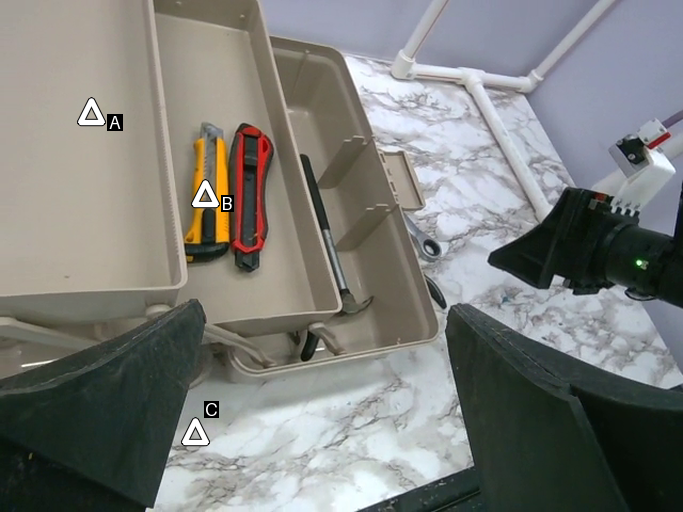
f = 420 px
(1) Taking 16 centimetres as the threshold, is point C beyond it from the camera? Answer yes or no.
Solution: Yes
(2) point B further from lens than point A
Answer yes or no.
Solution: Yes
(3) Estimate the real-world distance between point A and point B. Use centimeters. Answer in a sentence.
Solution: The distance separating point A and point B is roughly 10.0 centimetres.
